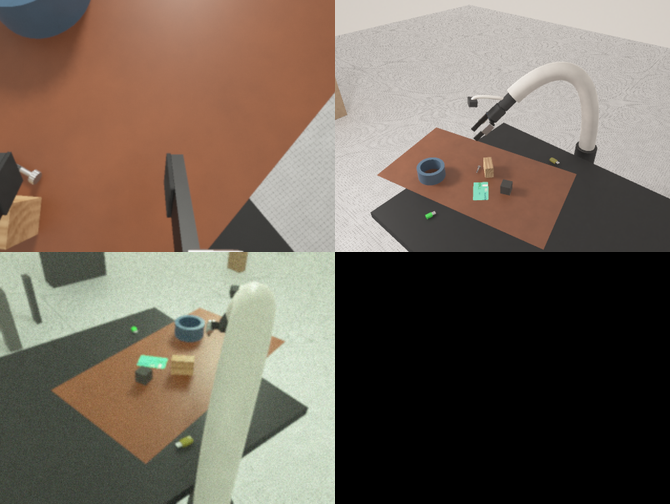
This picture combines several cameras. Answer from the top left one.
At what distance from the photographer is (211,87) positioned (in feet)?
0.77

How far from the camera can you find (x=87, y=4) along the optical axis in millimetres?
243

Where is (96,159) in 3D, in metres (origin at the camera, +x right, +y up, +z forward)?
(-0.062, -0.029, 0.220)

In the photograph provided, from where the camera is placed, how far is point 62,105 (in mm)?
228

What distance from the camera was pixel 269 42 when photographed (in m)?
0.24

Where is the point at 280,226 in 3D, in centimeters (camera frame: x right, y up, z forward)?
(38.7, -35.2, 93.0)

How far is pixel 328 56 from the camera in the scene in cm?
24.0

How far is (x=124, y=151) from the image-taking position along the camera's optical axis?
22.1cm

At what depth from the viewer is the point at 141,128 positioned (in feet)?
0.74

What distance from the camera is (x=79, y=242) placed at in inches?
8.13

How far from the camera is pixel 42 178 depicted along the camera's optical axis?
21.5 centimetres

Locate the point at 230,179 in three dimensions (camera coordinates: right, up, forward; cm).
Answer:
(5.1, -4.5, 21.9)
